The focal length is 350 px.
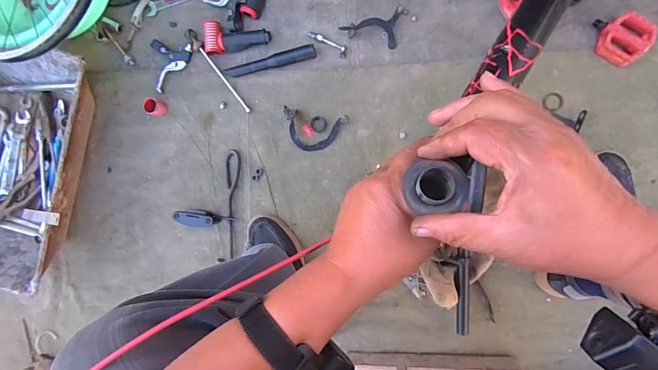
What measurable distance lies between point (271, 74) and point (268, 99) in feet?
0.166

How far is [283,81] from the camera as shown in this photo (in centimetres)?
72.4

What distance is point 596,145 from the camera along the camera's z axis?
2.134 ft

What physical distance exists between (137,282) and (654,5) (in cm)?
115.1

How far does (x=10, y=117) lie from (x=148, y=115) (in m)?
0.317

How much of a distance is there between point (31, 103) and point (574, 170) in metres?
0.988

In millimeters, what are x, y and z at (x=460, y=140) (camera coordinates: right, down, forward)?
(83, -28, 224)

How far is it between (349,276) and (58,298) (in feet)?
2.801

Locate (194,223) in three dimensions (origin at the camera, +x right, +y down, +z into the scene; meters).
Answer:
(-0.272, 0.078, 0.713)

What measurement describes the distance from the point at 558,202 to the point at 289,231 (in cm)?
58.4

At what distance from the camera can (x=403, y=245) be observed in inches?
10.73

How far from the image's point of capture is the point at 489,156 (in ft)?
0.694

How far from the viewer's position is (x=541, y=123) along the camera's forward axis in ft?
0.687

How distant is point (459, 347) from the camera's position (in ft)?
2.260

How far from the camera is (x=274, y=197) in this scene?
73.6 centimetres

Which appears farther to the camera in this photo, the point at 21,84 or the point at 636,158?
the point at 21,84

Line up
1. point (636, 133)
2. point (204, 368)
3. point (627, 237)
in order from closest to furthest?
point (627, 237), point (204, 368), point (636, 133)

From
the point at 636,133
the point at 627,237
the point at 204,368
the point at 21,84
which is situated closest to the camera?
the point at 627,237

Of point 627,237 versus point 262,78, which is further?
point 262,78

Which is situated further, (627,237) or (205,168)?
(205,168)

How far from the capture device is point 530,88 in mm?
650

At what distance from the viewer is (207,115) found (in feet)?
2.450

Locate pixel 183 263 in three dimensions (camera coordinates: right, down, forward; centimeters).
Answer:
(-32.1, 17.2, 78.1)
